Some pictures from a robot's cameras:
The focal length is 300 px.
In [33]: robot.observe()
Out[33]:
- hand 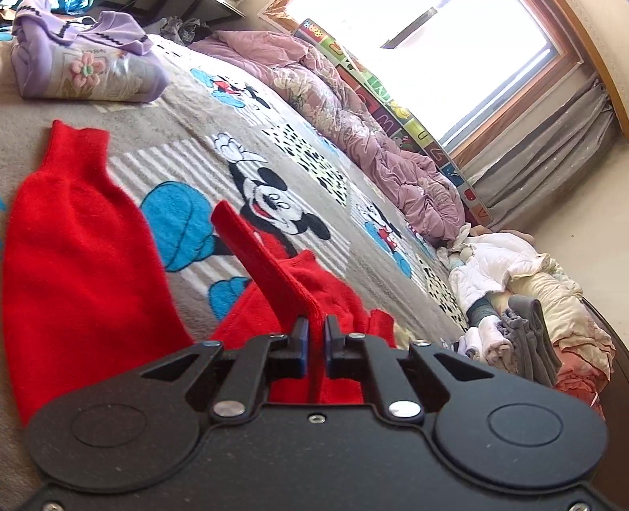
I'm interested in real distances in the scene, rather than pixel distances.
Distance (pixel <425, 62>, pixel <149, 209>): 1858mm.
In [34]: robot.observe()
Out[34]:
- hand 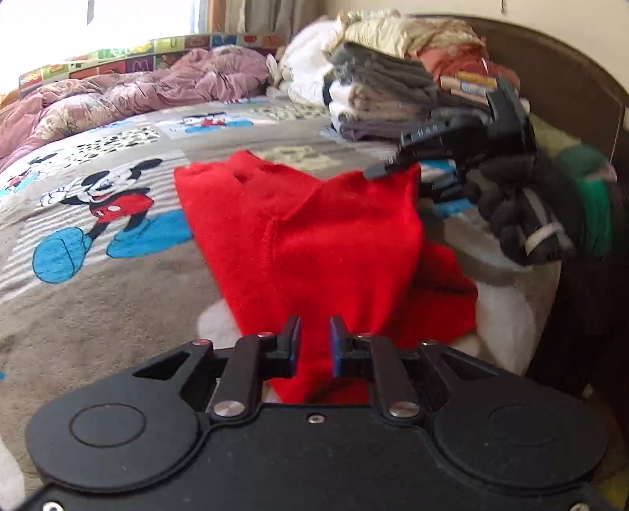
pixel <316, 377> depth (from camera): 144mm.
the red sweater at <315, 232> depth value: 236mm.
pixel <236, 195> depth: 278mm.
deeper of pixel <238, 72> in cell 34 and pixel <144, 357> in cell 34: Pixel <238, 72> in cell 34.
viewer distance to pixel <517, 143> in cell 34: 211mm.
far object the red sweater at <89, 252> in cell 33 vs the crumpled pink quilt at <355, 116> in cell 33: The crumpled pink quilt.
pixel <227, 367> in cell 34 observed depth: 77mm.
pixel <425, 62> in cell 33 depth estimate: 1443mm.
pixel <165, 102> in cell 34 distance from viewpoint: 1129mm.
